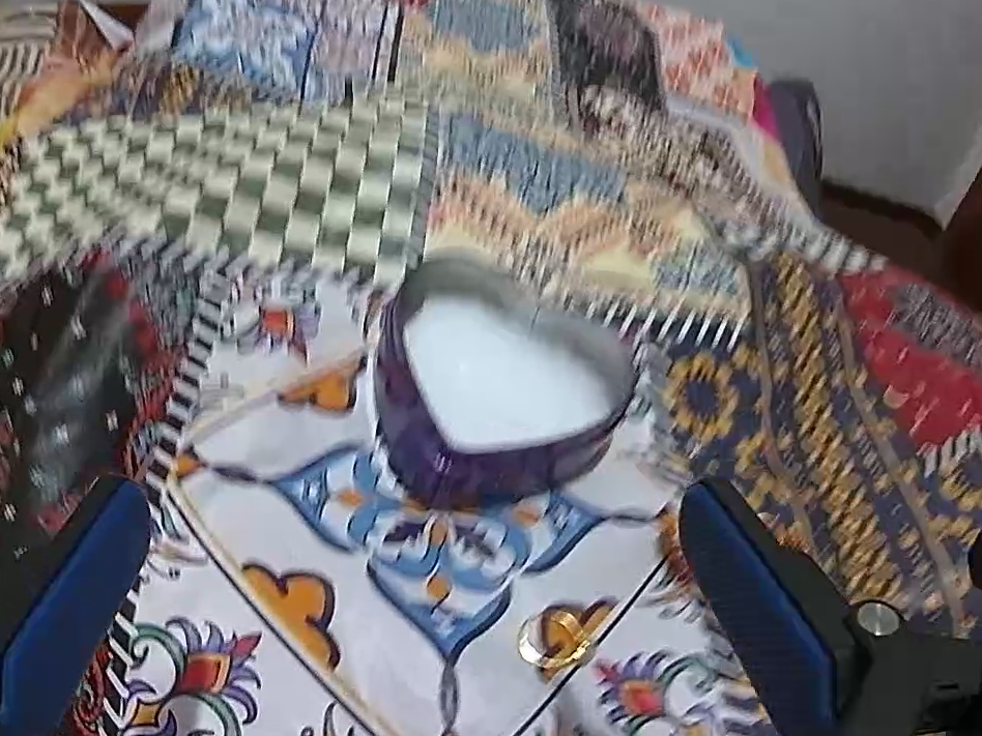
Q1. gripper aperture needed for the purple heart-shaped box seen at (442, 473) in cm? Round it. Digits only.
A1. 9

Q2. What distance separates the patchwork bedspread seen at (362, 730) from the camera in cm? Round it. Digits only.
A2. 15

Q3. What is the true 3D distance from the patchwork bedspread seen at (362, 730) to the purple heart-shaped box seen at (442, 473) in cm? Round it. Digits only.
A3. 9

